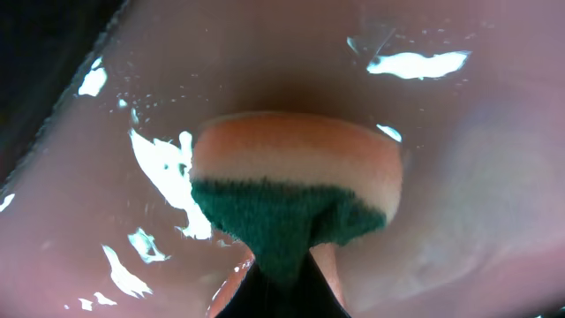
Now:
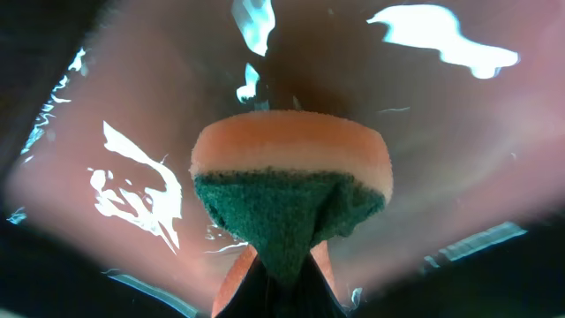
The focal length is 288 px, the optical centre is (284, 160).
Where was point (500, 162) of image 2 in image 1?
[520, 248]
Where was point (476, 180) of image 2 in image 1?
[493, 266]
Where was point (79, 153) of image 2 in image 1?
[37, 239]
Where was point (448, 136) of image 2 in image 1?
[460, 221]
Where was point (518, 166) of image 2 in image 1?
[541, 252]
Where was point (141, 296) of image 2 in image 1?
out of view
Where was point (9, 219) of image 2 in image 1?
out of view
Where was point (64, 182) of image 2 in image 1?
[16, 271]
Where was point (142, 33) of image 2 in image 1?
[111, 116]
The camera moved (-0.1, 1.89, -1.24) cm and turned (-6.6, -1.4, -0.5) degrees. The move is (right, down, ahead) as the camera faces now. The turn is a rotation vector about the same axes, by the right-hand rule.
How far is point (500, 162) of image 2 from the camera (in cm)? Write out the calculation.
Match in image 1: (520, 248)
Lens distortion: small
Without the rotation = (520, 248) rotated by (6.6, 1.4, 0.5) degrees = (524, 216)
Disparity in y = 216 - 162 = 54 px
Pixels from centre = 216 - 160 = 56 px
Depth = (focal length × move down - pixels from centre × move ahead) / disparity = (288 × 1.89 - 56 × (-1.24)) / 54 = (544.32 - (-69.44)) / 54 = 613.76 / 54 = 11.4 cm
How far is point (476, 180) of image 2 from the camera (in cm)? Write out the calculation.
Match in image 1: (493, 266)
Lens distortion: small
Without the rotation = (493, 266) rotated by (6.6, 1.4, 0.5) degrees = (495, 233)
Disparity in y = 233 - 180 = 53 px
Pixels from centre = 233 - 160 = 73 px
Depth = (focal length × move down - pixels from centre × move ahead) / disparity = (288 × 1.89 - 73 × (-1.24)) / 53 = (544.32 - (-90.52)) / 53 = 634.84 / 53 = 12.0 cm
